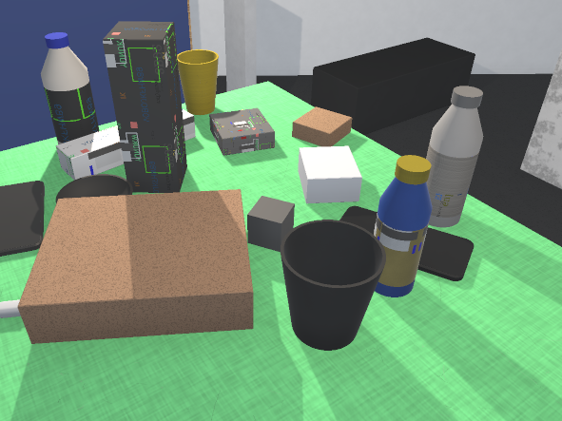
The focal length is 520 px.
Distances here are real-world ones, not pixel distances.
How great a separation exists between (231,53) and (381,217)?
6.779 feet

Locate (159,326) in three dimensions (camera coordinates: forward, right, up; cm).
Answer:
(48.3, -11.4, -10.9)

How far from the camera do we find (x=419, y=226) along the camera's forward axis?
0.493 metres

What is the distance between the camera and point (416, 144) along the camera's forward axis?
104.21 inches

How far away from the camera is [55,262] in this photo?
1.620ft

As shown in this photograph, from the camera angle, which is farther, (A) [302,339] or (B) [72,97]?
(B) [72,97]

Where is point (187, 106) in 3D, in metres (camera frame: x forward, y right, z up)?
(0.876, -0.158, 0.176)

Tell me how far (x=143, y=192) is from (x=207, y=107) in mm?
248

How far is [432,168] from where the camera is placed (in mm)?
609

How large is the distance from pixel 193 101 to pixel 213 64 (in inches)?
2.79

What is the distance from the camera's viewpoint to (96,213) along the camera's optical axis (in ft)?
1.838

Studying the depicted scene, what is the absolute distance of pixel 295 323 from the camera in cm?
48.4

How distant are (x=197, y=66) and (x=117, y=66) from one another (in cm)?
24.9

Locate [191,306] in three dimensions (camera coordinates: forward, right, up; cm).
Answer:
(47.3, -8.2, -8.8)

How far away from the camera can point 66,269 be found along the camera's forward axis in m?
0.487

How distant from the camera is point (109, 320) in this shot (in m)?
0.471

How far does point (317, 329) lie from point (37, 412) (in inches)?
9.65

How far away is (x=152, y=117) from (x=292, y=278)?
0.976ft

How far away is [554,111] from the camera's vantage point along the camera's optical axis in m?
2.254
